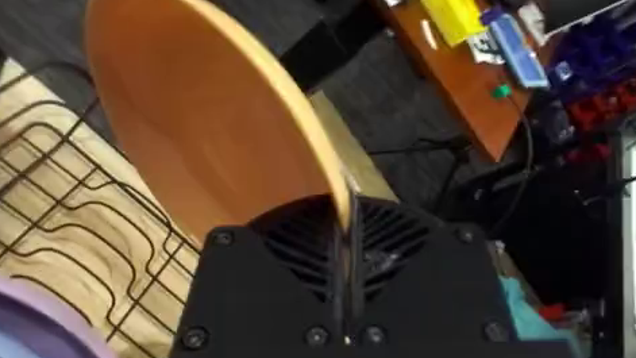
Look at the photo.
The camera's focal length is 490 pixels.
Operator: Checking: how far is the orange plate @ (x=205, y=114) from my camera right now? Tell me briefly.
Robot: In camera coordinates, the orange plate @ (x=205, y=114) has a depth of 22.7 centimetres.
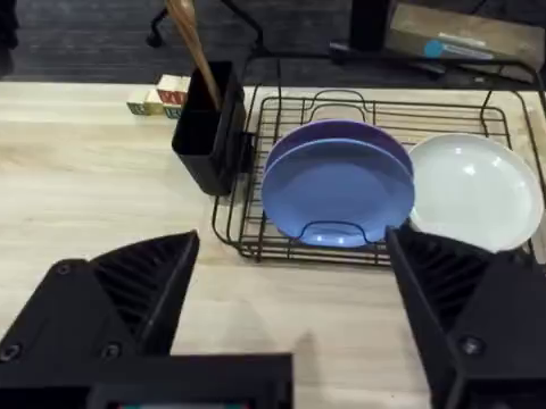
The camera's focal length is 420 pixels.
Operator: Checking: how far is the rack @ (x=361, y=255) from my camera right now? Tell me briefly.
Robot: In camera coordinates, the rack @ (x=361, y=255) has a depth of 53.6 centimetres.
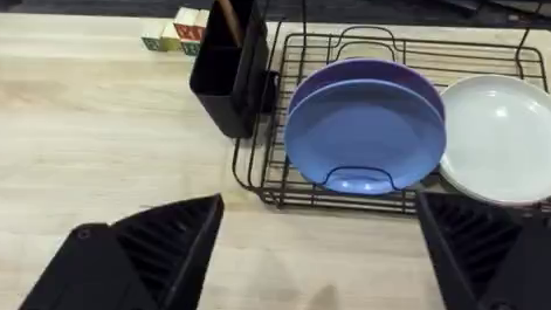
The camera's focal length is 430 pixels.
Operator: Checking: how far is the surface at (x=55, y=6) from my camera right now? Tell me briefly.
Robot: In camera coordinates, the surface at (x=55, y=6) has a depth of 203.3 centimetres.
